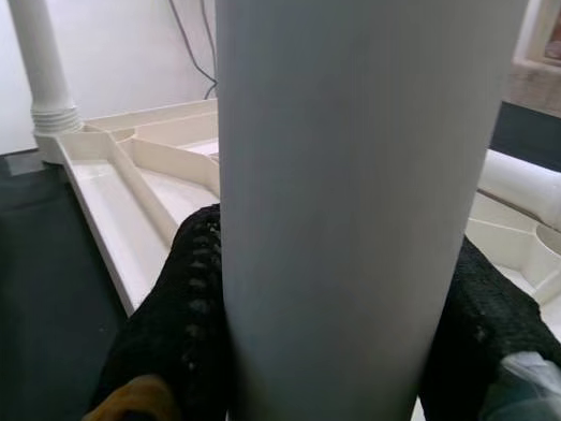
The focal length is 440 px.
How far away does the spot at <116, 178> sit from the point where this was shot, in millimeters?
429 mm

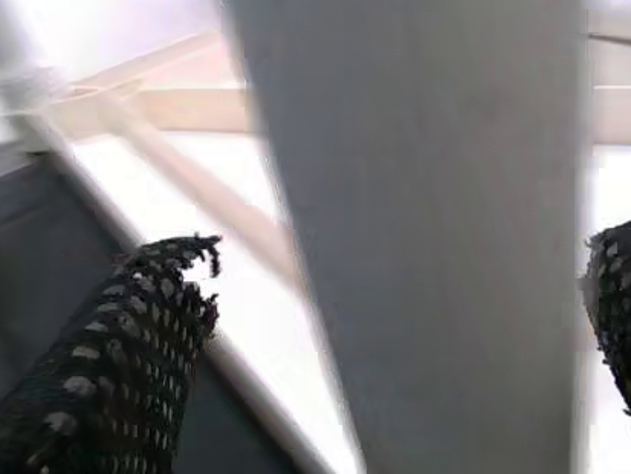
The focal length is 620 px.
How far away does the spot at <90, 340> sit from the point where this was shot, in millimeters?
70 mm

